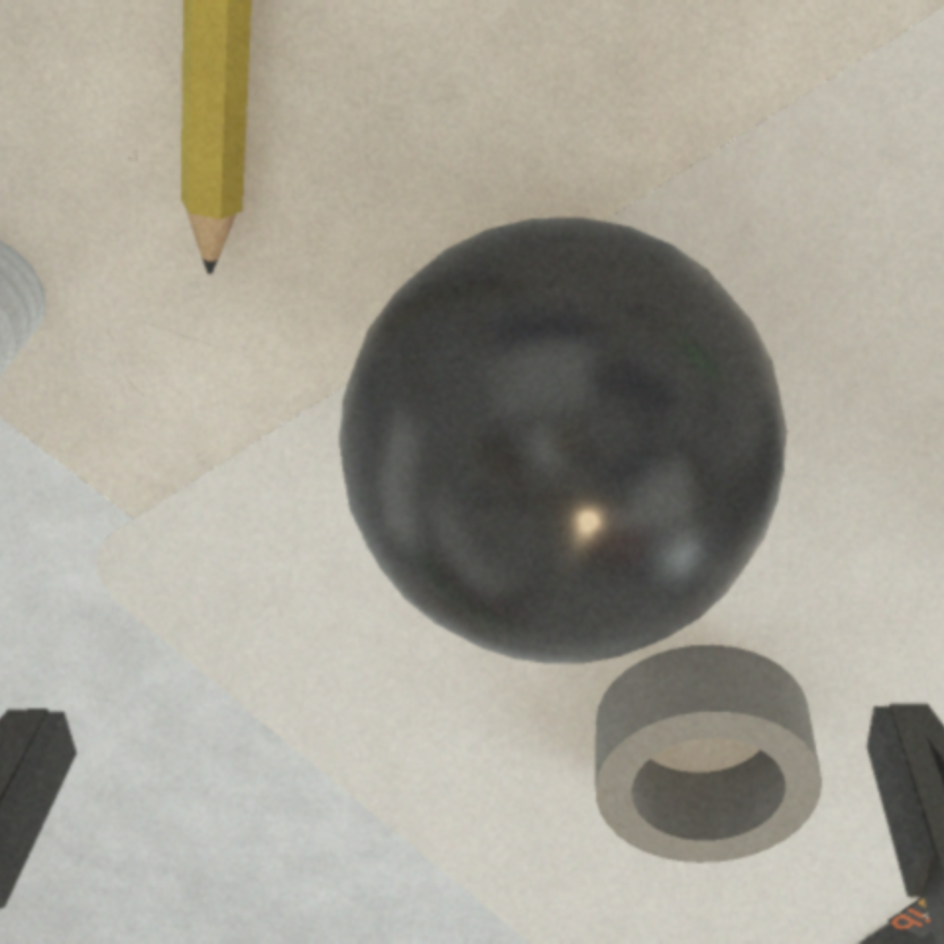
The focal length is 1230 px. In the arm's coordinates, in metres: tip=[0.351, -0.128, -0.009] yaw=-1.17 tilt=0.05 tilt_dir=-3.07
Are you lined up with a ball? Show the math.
Ball: at (563, 439)
Going straight down, the gripper lands at: (501, 490)
Offset right in the picture: about 0.007 m
Offset up in the picture: about 0.007 m
Picture right, in the arm's axes = (cos(yaw), sin(yaw)) = (cos(-1.17), sin(-1.17)) = (0.390, -0.921)
Picture up, in the arm's axes = (-sin(yaw), cos(yaw)) = (0.921, 0.390)
Move = offset right * picture right + offset up * picture up = 0.007 * (0.390, -0.921) + 0.007 * (0.921, 0.390) = (0.009, -0.004) m
Target = tip + move = (0.351, -0.128) + (0.009, -0.004) = (0.360, -0.132) m
Length of the move = sqrt(0.009^2 + (-0.004)^2) = 0.010 m
Lined up (within 0.02 m)? 0.010 < 0.02, so yes
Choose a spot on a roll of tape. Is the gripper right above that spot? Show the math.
Roll of tape: at (705, 799)
Going straight down, the gripper lands at: (501, 490)
Offset right in the picture: about 0.036 m
Offset up in the picture: about -0.125 m
Picture right, in the arm's axes = (cos(yaw), sin(yaw)) = (cos(-1.17), sin(-1.17)) = (0.390, -0.921)
Picture up, in the arm's axes = (-sin(yaw), cos(yaw)) = (0.921, 0.390)
Move = offset right * picture right + offset up * picture up = 0.036 * (0.390, -0.921) + (-0.125) * (0.921, 0.390) = (-0.101, -0.082) m
Target = tip + move = (0.351, -0.128) + (-0.101, -0.082) = (0.250, -0.210) m
Length of the move = sqrt((-0.101)^2 + (-0.082)^2) = 0.130 m
Lined up (within 0.02 m)? 0.130 >= 0.02, so no
